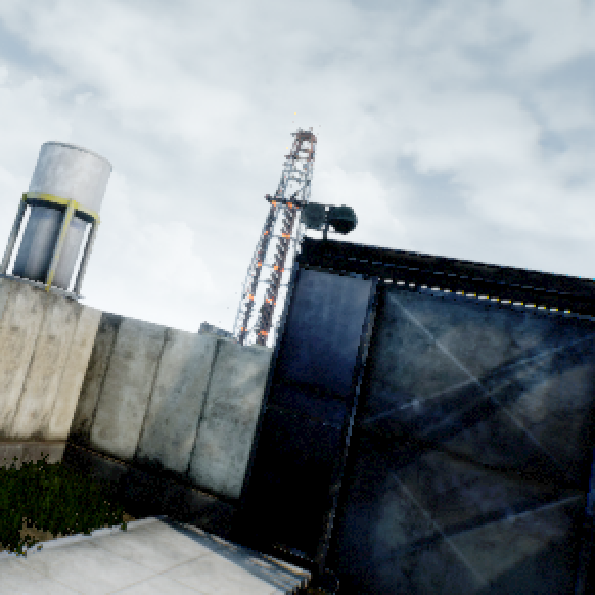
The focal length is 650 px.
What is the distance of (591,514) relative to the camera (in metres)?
11.9

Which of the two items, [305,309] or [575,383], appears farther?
[305,309]

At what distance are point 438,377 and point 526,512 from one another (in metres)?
2.44

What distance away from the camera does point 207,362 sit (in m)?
13.7

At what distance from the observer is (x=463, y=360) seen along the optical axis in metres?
12.7

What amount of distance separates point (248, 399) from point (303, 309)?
2.10 m

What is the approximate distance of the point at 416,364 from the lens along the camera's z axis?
42.2ft

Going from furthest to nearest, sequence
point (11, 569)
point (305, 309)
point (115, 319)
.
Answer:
point (115, 319), point (305, 309), point (11, 569)

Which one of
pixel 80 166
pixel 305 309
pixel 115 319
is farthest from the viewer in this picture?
pixel 80 166

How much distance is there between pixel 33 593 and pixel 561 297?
32.8 ft

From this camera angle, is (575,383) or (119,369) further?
(119,369)

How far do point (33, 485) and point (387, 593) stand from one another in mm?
6452

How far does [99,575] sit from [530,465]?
730cm

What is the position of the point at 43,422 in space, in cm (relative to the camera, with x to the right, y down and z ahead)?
(-532, 260, 1315)

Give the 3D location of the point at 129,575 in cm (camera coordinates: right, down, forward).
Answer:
(-239, 382, 918)

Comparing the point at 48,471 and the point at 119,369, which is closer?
the point at 48,471

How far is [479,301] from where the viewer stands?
42.2 ft

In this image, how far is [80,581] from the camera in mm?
8344

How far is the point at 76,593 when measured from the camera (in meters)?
7.92

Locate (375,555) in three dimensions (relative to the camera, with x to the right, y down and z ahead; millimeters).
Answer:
(1173, 4422, 12447)

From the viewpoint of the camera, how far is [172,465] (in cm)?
1346

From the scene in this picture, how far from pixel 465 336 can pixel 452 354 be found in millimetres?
401

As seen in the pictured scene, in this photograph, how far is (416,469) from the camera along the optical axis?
12.6 meters
